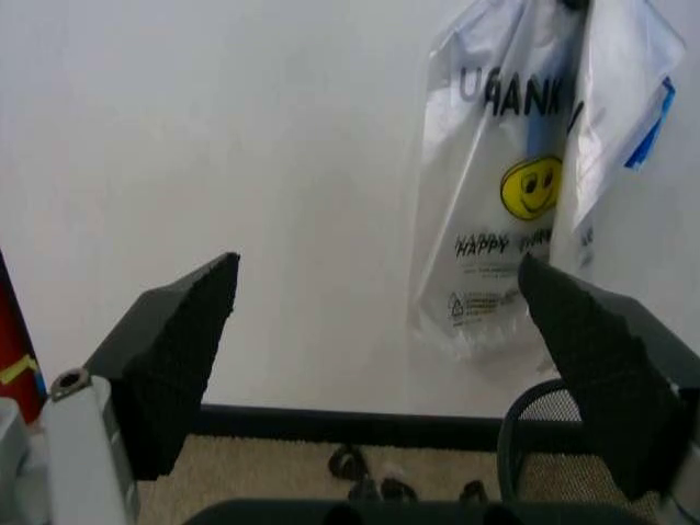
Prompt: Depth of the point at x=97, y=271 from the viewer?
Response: About 54.5 cm

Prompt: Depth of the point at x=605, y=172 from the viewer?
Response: About 37.2 cm

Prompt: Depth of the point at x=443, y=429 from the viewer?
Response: About 60.6 cm

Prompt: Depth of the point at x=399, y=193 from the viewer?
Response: About 48.8 cm

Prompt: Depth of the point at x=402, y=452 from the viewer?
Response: About 61.1 cm

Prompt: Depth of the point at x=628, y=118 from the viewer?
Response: About 35.1 cm

